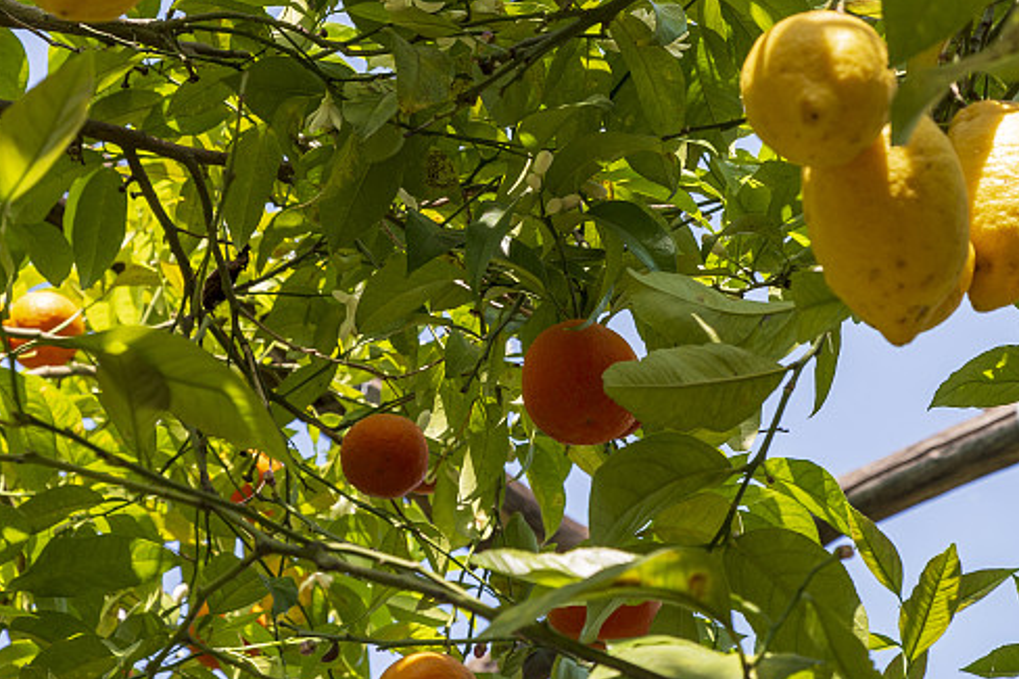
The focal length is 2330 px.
- How far away does the yellow lemon with bump near (x=1015, y=199) sit from the point where this was shot? Answer in a sentence.
- It's roughly 37.7 in from the lens.
- At what distance from the camera does the lemon near (x=892, y=230) appear? Tell me briefly.
- Estimated at 35.0 in.
- Let me know the depth of the small orange fruit near (x=575, y=383). Answer in a sentence.
- The depth is 51.7 in.
